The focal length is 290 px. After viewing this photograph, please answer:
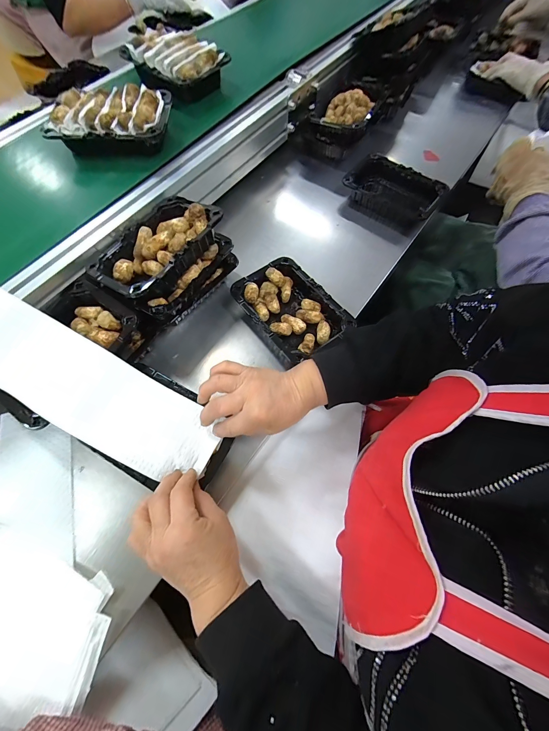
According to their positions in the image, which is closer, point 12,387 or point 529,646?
point 529,646

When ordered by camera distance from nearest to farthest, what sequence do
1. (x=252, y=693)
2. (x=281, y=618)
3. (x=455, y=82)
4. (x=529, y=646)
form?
(x=529, y=646) < (x=252, y=693) < (x=281, y=618) < (x=455, y=82)

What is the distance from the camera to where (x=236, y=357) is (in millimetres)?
467

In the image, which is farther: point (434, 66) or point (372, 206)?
point (434, 66)

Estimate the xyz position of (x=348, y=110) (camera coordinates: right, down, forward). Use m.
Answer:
(0.163, -0.566, 0.640)

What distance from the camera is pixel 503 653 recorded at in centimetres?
13.3

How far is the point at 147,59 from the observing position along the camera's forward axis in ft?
1.671

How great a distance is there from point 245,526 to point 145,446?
16.5 centimetres

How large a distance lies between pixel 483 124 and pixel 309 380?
102.1 cm

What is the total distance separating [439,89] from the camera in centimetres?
84.4

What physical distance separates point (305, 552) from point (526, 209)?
1.961 ft

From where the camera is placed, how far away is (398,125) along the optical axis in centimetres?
76.2

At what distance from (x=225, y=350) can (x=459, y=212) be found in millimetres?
877

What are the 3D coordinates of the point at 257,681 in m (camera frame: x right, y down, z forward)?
(-0.014, 0.263, 0.241)

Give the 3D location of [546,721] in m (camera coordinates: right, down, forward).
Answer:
(0.106, 0.138, 0.112)

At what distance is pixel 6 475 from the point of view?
1.308ft

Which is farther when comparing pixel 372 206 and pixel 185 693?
pixel 372 206

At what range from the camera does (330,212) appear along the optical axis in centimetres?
61.6

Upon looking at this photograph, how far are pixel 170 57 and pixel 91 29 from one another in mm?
717

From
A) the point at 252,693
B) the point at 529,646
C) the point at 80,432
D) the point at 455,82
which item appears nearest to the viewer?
the point at 529,646

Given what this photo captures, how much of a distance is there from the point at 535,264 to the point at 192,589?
0.600m

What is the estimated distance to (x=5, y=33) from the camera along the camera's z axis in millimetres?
1203

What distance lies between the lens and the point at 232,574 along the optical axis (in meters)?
0.284
